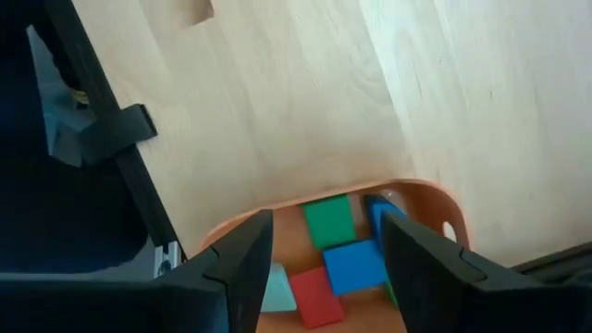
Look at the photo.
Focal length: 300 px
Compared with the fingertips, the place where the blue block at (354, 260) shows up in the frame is lower.
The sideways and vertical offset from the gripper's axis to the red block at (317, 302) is 0.4 cm to the right and 10.8 cm down.
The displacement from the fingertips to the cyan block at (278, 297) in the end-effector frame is 2.4 cm to the left, 10.8 cm down and 7.4 cm forward.
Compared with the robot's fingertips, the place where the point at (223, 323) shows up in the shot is lower.
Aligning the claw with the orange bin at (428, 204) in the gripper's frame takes 7.4 cm to the right and 3.5 cm down.
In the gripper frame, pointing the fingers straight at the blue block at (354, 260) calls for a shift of 2.9 cm to the right and 7.7 cm down.
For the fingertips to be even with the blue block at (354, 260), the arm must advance 7.6 cm.
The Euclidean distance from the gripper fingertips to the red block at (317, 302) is 12.9 cm.
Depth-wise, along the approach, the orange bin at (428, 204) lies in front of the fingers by 7.7 cm.
